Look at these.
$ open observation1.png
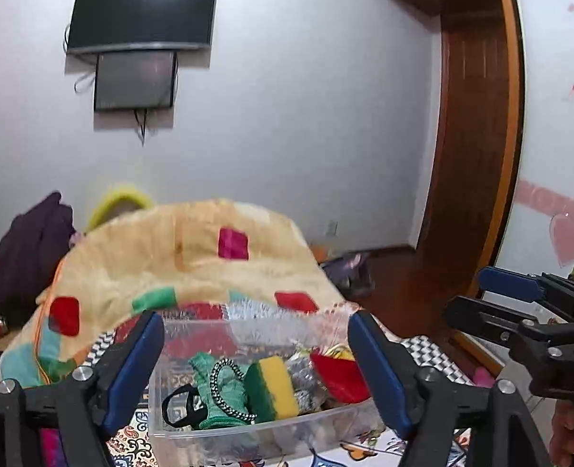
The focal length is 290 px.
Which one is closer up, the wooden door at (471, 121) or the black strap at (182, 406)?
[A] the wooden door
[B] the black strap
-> [B] the black strap
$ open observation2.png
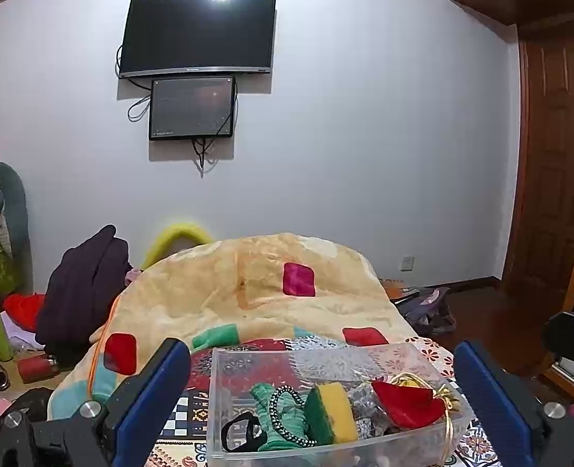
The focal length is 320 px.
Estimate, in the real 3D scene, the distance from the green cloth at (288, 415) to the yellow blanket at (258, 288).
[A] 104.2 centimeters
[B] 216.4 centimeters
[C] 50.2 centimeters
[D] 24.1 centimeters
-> [C] 50.2 centimeters
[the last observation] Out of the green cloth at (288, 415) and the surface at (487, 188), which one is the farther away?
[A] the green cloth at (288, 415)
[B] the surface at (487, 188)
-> [B] the surface at (487, 188)
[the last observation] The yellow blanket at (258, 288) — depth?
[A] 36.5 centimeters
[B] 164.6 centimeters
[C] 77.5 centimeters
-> [C] 77.5 centimeters
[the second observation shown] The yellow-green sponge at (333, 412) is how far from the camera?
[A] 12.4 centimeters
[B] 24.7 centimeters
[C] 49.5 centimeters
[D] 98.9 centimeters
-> [B] 24.7 centimeters
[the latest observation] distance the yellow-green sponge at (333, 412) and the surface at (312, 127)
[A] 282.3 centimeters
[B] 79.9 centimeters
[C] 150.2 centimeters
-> [C] 150.2 centimeters
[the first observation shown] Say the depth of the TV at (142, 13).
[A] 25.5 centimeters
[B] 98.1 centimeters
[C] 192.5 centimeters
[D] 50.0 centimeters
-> [B] 98.1 centimeters
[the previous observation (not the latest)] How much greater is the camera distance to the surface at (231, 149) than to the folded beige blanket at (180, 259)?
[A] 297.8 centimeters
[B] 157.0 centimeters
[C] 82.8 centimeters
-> [C] 82.8 centimeters
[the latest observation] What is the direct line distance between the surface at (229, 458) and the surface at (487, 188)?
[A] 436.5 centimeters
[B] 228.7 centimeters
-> [B] 228.7 centimeters
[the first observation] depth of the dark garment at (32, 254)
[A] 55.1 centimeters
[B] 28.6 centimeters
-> [A] 55.1 centimeters
